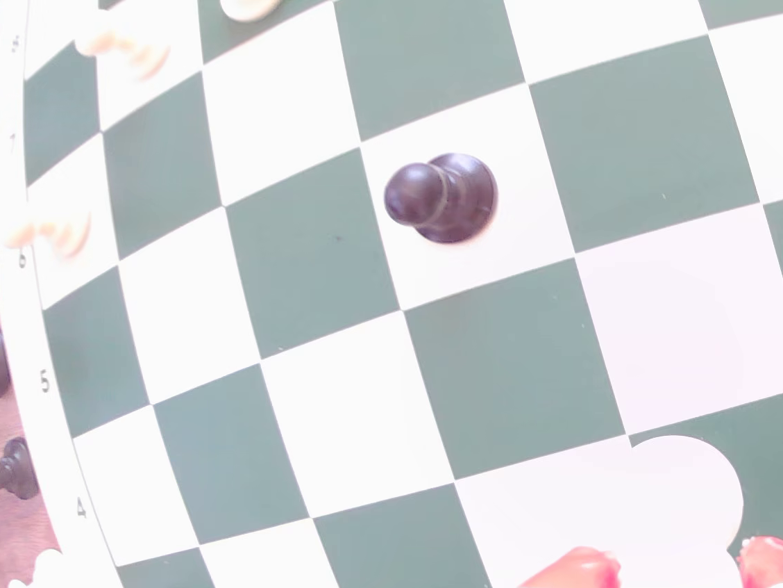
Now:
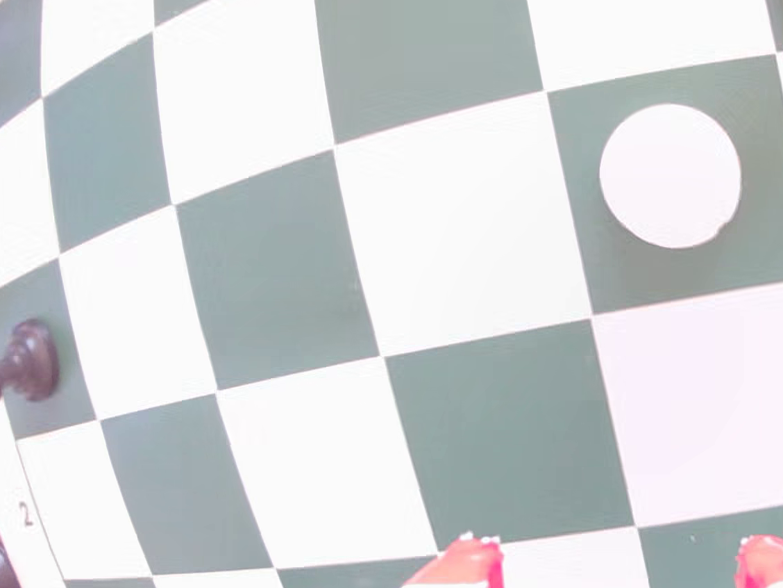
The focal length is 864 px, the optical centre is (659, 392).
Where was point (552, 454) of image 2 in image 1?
out of view
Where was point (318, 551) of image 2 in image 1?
out of view
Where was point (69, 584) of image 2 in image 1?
out of view
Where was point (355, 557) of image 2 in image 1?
out of view
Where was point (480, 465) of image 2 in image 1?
out of view
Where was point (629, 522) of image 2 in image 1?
out of view
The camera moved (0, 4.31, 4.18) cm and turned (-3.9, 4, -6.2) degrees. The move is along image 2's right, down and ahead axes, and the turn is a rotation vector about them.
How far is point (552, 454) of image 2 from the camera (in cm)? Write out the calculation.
Same point in image 1: out of view, so can't triangulate
Depth by eye: about 14.3 cm
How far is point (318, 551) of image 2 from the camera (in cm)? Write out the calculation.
Same point in image 1: out of view, so can't triangulate
Depth by eye: about 14.9 cm
